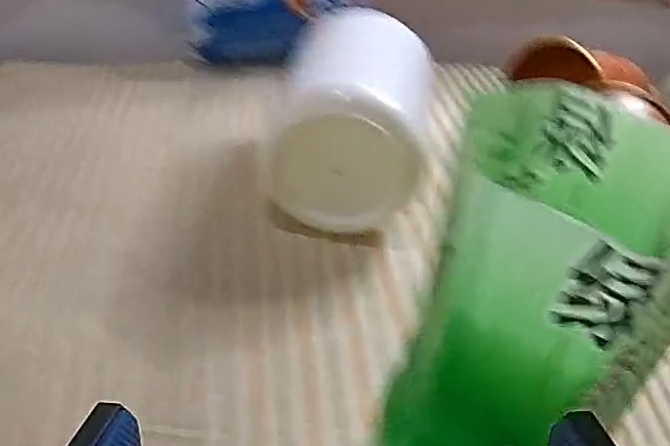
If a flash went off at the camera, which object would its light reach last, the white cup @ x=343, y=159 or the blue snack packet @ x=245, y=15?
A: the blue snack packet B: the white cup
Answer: A
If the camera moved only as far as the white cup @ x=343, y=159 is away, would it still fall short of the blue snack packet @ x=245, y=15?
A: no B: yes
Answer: B
